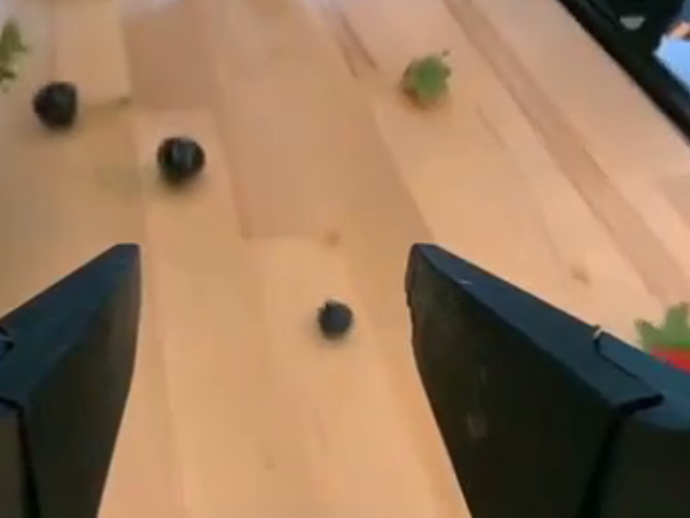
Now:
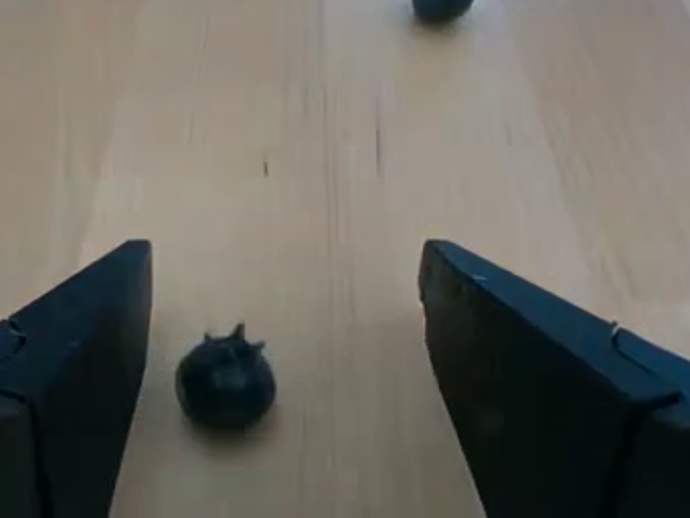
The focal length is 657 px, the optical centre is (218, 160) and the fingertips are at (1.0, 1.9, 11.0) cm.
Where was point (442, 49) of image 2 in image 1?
[339, 354]
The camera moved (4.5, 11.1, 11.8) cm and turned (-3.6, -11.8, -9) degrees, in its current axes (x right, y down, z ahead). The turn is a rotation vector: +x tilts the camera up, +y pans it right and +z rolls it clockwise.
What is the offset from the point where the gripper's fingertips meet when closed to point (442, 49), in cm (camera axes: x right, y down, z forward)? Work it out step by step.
Same point in image 1: (339, 354)
Lens distortion: small
Without the rotation = (339, 354) rotated by (3.6, 11.8, 9) degrees = (452, 347)
Shift in y = 347 - 49 = 298 px
Pixels from centre = 347 - 160 = 187 px
Depth = (focal length * move down - pixels from centre * move ahead) / shift = (657 * 11.1 - 187 * 11.8) / 298 = (7292.7 - 2206.6) / 298 = 5086.1 / 298 = 17.1 cm
Right of the camera = (x - centre x) * depth / focal length = (442 - 218) * 17.1 / 657 = 5.8 cm
Down from the camera = (y - centre y) * depth / focal length = (49 - 160) * 17.1 / 657 = -2.9 cm
Offset = (right, down, depth) - fingertips = (5.8, -2.9, 17.1) - (1.0, 1.9, 11.0) = (4.8, -4.8, 6.1) cm
Between the fingers? no
